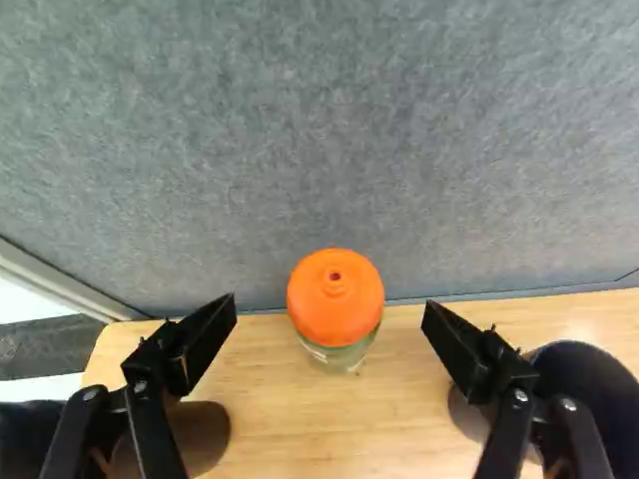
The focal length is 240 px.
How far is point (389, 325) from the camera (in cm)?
35.0
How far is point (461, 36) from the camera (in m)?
0.117
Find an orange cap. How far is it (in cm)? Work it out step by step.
Position in the image: (335, 288)
Edges: (335, 248), (335, 346)
Apparent size = 346 - 248 = 98 px
Physical size ≈ 6.7 cm
Depth = focal length · physical size / apparent size = 240 · 6.7 / 98 = 16.4 cm
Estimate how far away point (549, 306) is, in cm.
36.0
